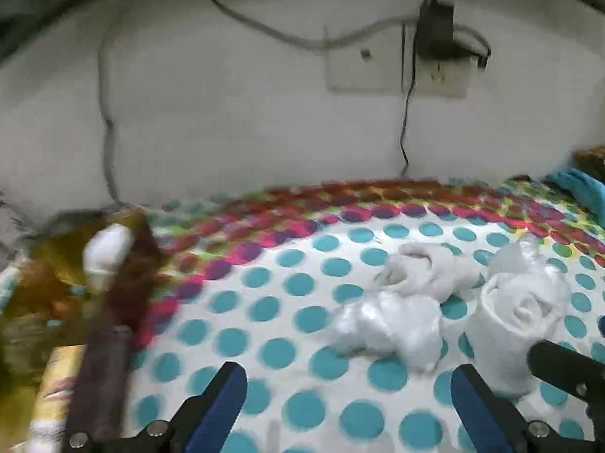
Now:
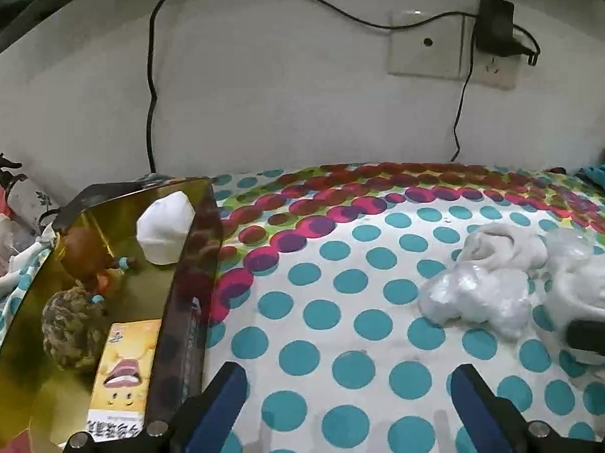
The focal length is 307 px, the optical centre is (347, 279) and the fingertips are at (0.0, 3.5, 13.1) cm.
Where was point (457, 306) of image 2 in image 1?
[360, 336]
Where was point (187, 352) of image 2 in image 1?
[113, 375]
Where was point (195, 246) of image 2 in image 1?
[134, 275]
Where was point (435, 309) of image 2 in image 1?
[339, 339]
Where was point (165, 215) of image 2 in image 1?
[103, 246]
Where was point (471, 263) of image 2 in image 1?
[381, 289]
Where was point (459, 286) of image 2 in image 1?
[360, 315]
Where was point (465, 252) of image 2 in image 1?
[383, 276]
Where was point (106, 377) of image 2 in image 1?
[45, 393]
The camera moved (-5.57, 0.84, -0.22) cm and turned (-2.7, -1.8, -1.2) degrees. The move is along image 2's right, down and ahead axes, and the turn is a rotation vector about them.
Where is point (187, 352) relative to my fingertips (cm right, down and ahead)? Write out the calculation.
Match in image 1: (113, 375)
Lens distortion: too large to triangulate
Depth by eye ≈ 14.4 cm
Right of the camera ≈ -8.5 cm
Down from the camera ≈ 3.9 cm
From the fingertips = (right, down, depth) - fingertips = (-8.5, 3.9, 14.4) - (0.0, 3.5, 13.1) = (-8.5, 0.4, 1.3) cm
Between the fingers? no
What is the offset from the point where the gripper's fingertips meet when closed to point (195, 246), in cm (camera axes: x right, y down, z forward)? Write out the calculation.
Match in image 1: (134, 275)
Lens distortion: too large to triangulate
Depth by eye ≈ 18.0 cm
Right of the camera ≈ -9.8 cm
Down from the camera ≈ -2.1 cm
From the fingertips = (right, down, depth) - fingertips = (-9.8, -2.1, 18.0) - (0.0, 3.5, 13.1) = (-9.8, -5.6, 4.9) cm
Between the fingers? no
